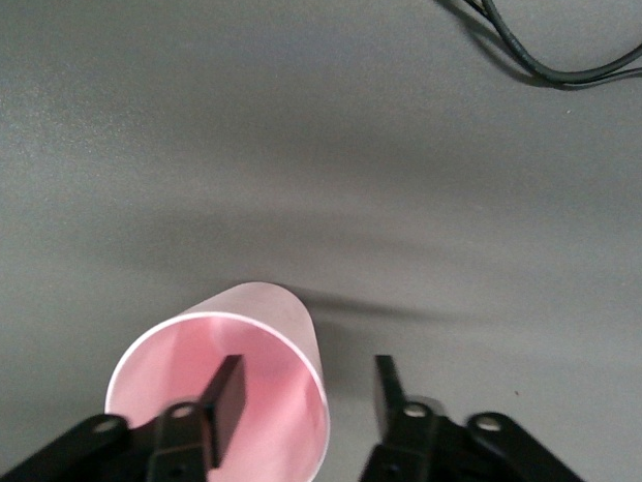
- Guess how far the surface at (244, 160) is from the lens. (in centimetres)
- 20.4cm.
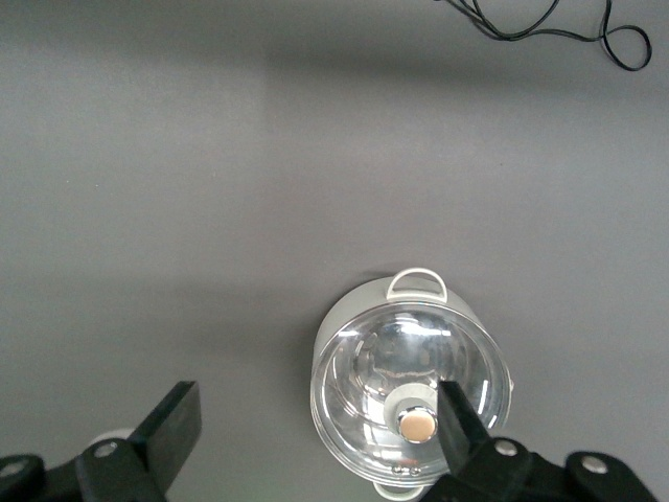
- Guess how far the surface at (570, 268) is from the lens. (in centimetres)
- 58.7cm.
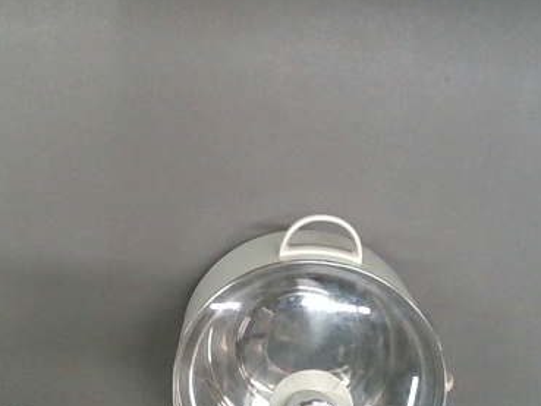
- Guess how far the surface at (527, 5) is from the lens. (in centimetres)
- 58.6cm.
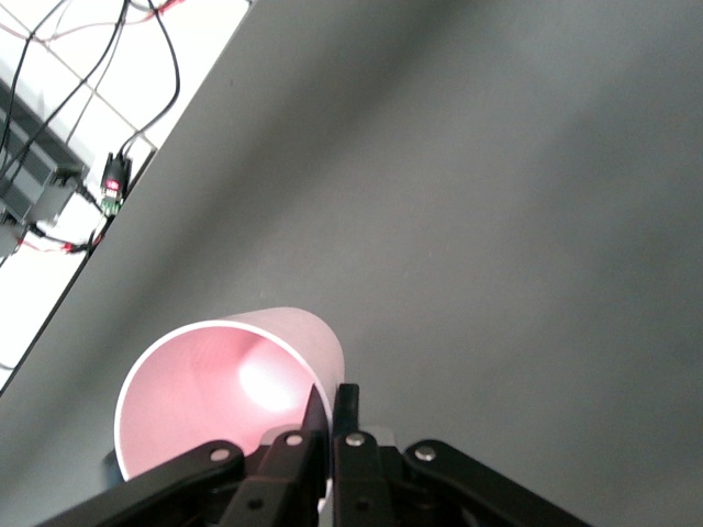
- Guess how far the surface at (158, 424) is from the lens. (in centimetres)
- 15.6cm.
